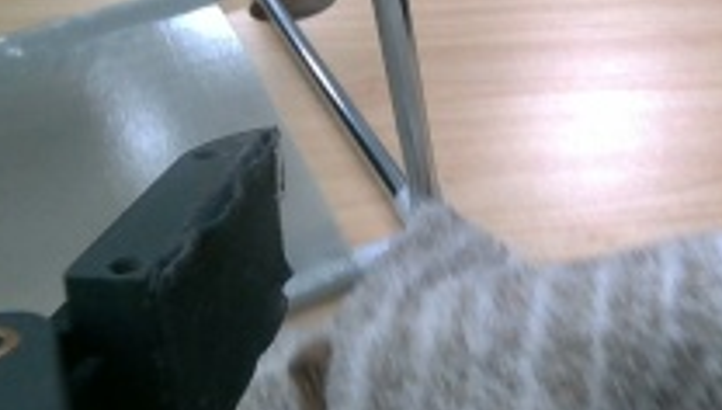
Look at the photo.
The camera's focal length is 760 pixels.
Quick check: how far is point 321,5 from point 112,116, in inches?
5.0in.
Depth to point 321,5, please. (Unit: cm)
41.8cm.
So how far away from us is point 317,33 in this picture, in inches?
15.6in.
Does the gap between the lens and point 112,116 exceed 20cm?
Yep.
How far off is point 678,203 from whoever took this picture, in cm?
25.1cm.
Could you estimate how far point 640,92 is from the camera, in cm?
30.4cm.
